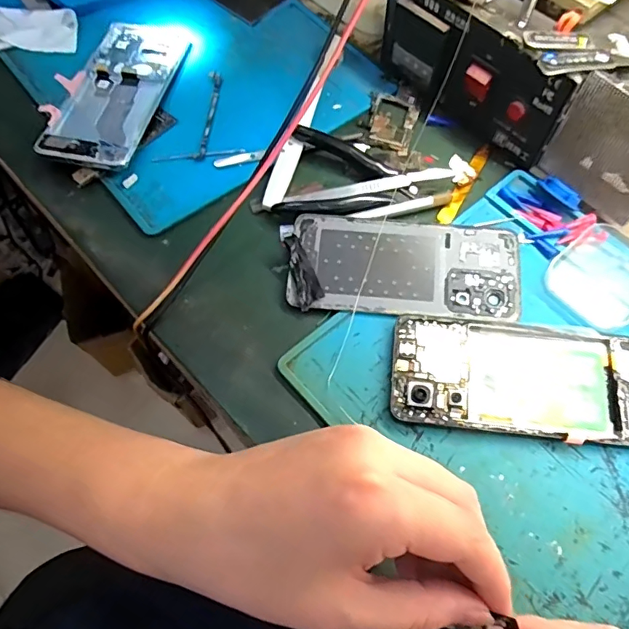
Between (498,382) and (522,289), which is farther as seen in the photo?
(522,289)

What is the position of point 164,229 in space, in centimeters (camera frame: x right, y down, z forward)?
(-11.0, -6.1, 37.0)

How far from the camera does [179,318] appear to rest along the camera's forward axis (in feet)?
1.08

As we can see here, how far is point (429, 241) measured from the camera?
1.147 ft

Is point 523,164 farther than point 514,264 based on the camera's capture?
Yes

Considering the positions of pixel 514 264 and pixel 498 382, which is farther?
pixel 514 264

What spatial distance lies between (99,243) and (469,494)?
0.30 metres

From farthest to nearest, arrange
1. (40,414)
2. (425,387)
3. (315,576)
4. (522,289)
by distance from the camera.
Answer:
(522,289)
(425,387)
(40,414)
(315,576)

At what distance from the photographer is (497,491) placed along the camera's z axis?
0.27 m

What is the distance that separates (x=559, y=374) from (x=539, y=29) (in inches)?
8.94

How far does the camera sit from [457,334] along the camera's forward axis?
1.041ft

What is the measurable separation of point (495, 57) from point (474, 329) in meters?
0.19

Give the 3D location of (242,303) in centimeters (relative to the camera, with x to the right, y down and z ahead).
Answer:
(-4.9, -0.7, 33.9)

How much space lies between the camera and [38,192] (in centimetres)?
38.0

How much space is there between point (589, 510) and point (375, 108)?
338mm

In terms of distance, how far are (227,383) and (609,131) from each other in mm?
304

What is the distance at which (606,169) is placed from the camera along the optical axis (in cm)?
34.6

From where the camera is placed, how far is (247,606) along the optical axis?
0.540ft

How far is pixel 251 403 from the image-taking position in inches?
12.07

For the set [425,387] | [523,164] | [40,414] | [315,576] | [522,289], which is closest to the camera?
[315,576]

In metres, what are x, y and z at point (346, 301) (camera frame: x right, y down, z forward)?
(0.022, -0.008, 0.335)

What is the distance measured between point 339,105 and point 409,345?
0.740 feet

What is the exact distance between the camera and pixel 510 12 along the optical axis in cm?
34.1
